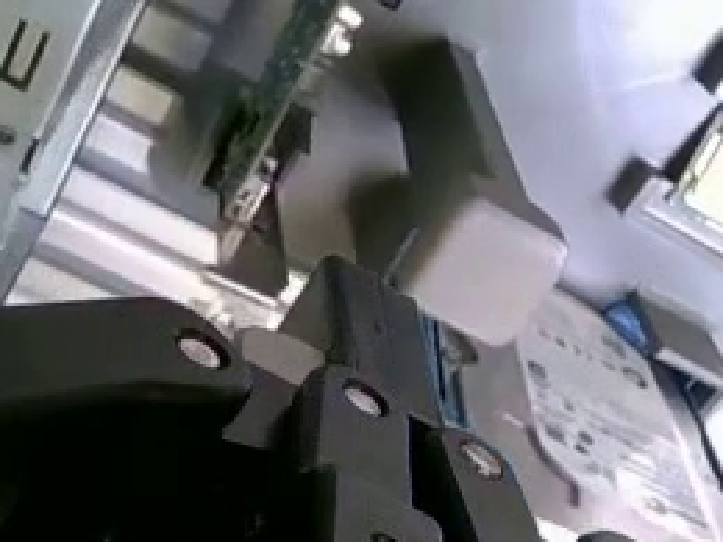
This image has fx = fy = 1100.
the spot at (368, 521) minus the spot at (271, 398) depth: -2.9 centimeters
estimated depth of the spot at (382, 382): 13.5 centimeters
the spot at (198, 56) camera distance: 36.0 centimeters
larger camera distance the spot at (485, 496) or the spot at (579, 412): the spot at (579, 412)
